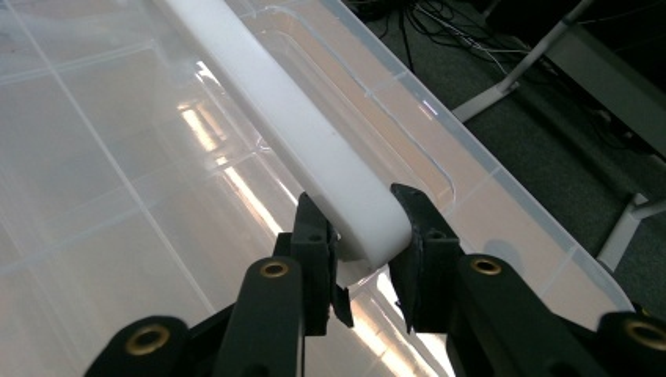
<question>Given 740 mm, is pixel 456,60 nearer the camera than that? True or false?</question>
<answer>false</answer>
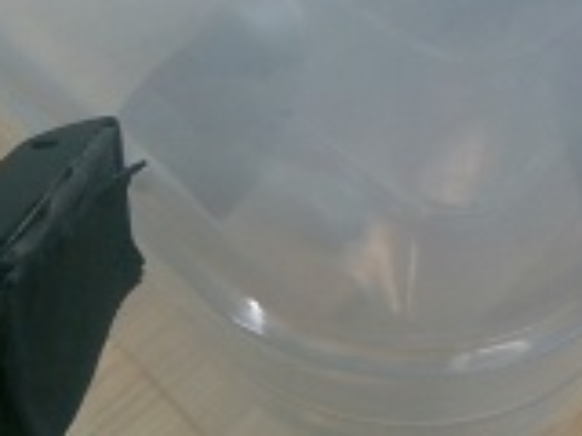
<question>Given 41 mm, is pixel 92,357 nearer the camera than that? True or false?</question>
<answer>false</answer>
